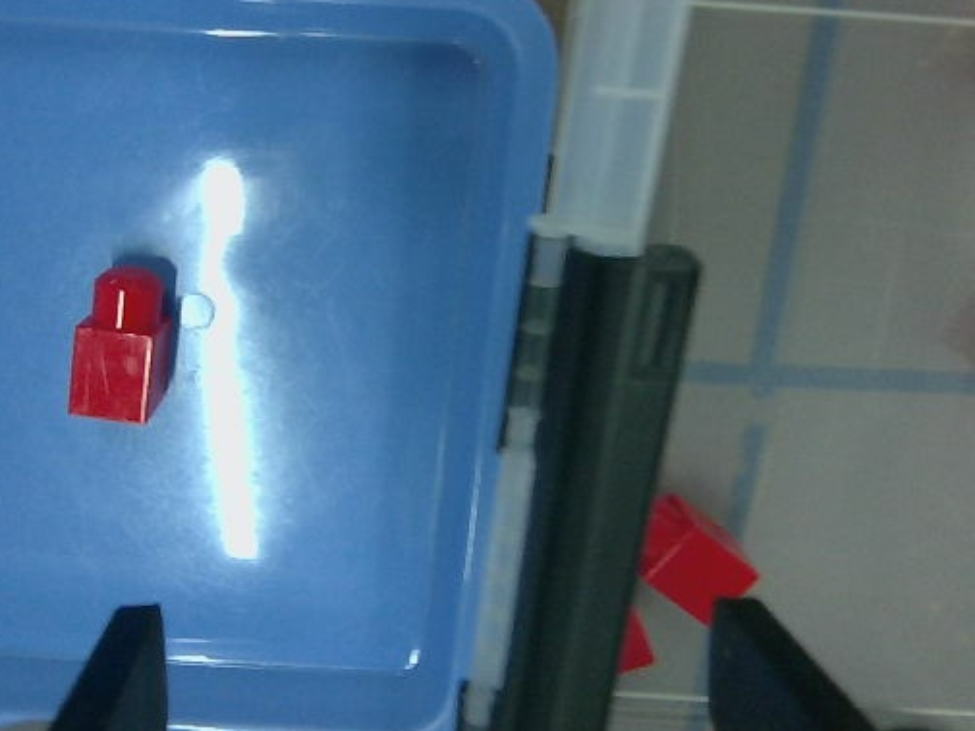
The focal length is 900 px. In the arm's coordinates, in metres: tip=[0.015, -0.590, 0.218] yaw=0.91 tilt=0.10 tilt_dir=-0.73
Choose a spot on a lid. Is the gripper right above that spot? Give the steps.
Lid: pixel (311, 139)
Going straight down, the gripper lands at: (398, 326)
Gap right in the picture ~ -0.034 m
Gap up in the picture ~ 0.078 m
Picture right, in the arm's axes = (cos(yaw), sin(yaw)) = (cos(0.91), sin(0.91)) = (0.614, 0.790)
Picture up, in the arm's axes = (-sin(yaw), cos(yaw)) = (-0.790, 0.614)
Move = gap right * picture right + gap up * picture up = -0.034 * (0.614, 0.790) + 0.078 * (-0.790, 0.614) = (-0.082, 0.021) m
New position = tip + move = (0.015, -0.590) + (-0.082, 0.021) = (-0.067, -0.569) m
Distance to move = sqrt((-0.082)**2 + 0.021**2) = 0.085 m
Lined up (within 0.02 m)? 0.085 >= 0.02, so no
